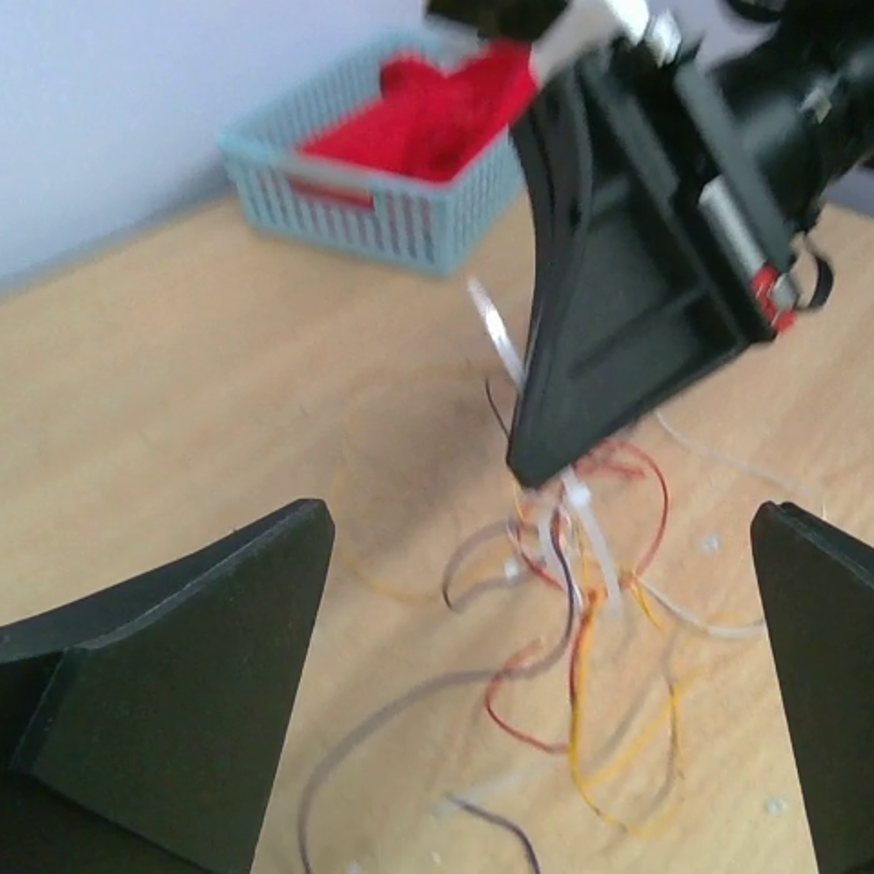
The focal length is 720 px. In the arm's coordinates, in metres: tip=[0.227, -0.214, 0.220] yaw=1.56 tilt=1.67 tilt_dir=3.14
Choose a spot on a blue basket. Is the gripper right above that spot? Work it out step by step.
Blue basket: at (408, 223)
Spot straight below the gripper: (502, 843)
Offset right in the picture ≈ -0.086 m
Offset up in the picture ≈ 0.414 m
Picture right, in the arm's axes = (cos(yaw), sin(yaw)) = (cos(1.56), sin(1.56)) = (0.011, 1.000)
Picture up, in the arm's axes = (-sin(yaw), cos(yaw)) = (-1.000, 0.011)
Move = offset right × picture right + offset up × picture up = -0.086 × (0.011, 1.000) + 0.414 × (-1.000, 0.011) = (-0.415, -0.081) m
Target = tip + move = (0.227, -0.214) + (-0.415, -0.081) = (-0.188, -0.295) m
Length of the move = √((-0.415)² + (-0.081)²) = 0.423 m
Lined up (within 0.02 m)? 0.423 ≥ 0.02, so no
